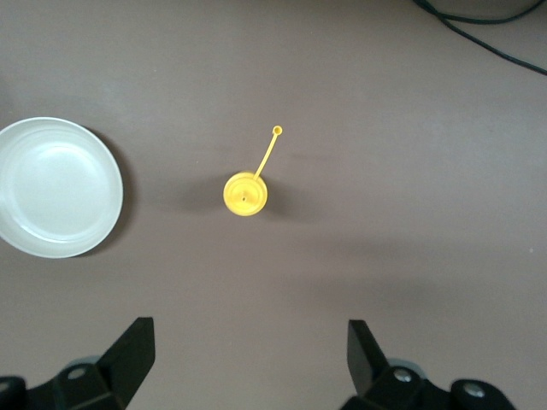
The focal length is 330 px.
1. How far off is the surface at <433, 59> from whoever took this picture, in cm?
49.0 centimeters
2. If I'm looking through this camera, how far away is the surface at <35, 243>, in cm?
47.8 centimeters
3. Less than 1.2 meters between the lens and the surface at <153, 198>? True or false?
true
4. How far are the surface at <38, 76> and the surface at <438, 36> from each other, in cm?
58.3 centimeters
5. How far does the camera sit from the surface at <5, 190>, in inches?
18.5 inches
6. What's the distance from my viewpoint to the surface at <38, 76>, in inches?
18.3 inches
